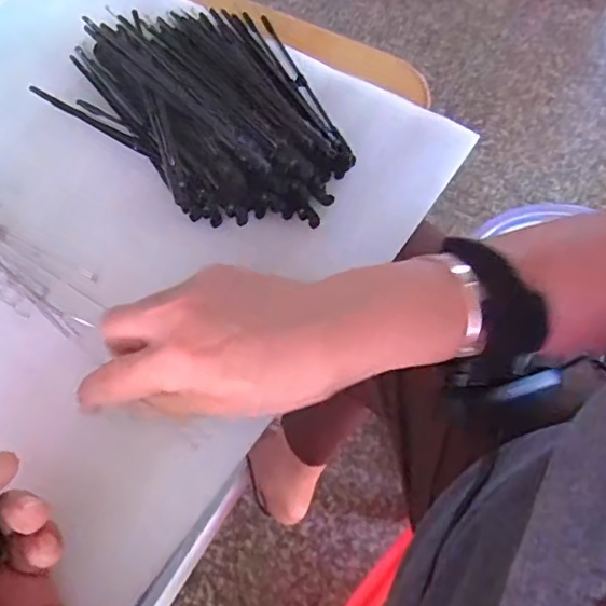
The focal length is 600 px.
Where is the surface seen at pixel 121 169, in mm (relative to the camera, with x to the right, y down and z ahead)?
(-120, -88, 383)

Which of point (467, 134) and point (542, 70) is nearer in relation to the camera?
point (467, 134)

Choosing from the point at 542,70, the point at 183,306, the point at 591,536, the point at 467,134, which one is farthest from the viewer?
the point at 542,70

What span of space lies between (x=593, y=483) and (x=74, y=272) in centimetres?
28.4

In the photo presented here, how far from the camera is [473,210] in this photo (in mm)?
1293

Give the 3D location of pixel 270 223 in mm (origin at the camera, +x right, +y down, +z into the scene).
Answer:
(-21, -50, 373)

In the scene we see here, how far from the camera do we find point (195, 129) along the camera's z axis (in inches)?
14.65

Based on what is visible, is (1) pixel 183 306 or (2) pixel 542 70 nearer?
(1) pixel 183 306

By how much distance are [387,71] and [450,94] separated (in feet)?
3.751

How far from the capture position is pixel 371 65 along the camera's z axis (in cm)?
46.7

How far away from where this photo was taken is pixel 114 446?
311mm

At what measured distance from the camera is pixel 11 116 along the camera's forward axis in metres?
0.399

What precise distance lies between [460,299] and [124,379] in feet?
0.534

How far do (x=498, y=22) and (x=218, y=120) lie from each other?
151.4 cm

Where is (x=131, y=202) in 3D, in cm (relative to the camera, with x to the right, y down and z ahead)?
(-11.1, -6.5, 37.6)

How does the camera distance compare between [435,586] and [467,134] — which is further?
[467,134]

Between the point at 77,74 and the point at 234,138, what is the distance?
5.94 inches

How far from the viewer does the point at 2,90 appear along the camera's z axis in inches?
16.42

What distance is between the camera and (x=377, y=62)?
464 millimetres

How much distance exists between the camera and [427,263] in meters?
0.305

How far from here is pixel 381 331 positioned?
0.285m

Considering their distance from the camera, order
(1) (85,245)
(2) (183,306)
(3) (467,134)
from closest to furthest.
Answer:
(2) (183,306) → (1) (85,245) → (3) (467,134)

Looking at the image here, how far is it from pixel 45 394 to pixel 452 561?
24.2 cm
